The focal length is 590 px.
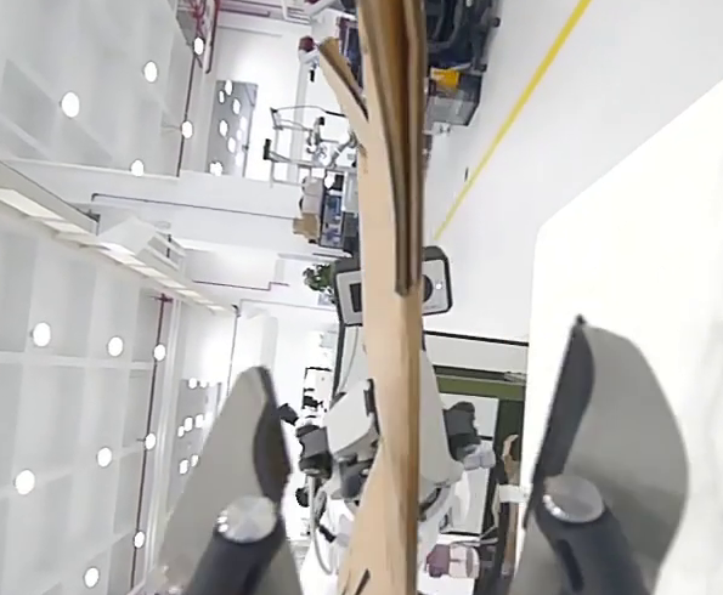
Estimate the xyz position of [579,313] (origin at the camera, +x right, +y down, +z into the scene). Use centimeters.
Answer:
(22.2, 1.2, 58.6)

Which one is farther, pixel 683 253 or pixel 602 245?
pixel 602 245

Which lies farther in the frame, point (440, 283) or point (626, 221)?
point (626, 221)

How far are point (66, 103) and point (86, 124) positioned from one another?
54.4 centimetres

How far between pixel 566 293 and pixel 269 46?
6728 mm

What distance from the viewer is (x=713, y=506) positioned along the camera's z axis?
0.329 m

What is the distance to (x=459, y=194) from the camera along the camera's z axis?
4.368 m

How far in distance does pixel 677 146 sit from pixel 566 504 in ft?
1.446

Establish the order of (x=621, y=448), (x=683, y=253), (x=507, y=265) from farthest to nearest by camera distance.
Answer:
(x=507, y=265) > (x=683, y=253) > (x=621, y=448)

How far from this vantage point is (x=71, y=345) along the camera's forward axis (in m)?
6.313

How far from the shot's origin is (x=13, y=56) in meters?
4.891

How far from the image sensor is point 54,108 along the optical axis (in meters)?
5.433

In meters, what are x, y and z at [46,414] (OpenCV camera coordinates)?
(-3.150, 1.143, 5.924)

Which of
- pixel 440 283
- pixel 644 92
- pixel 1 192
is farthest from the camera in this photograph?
pixel 1 192

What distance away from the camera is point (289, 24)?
6623 millimetres

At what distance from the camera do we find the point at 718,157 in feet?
1.246

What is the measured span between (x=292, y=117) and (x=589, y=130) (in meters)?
4.562

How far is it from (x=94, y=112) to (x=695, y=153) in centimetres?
666.6

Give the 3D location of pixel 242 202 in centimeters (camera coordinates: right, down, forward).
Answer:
(-115.4, -92.6, 578.4)

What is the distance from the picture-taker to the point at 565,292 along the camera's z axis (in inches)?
25.07

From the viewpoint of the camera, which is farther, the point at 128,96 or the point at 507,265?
the point at 128,96

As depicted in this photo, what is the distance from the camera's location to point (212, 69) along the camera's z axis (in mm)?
6785

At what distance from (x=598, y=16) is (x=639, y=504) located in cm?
258.4
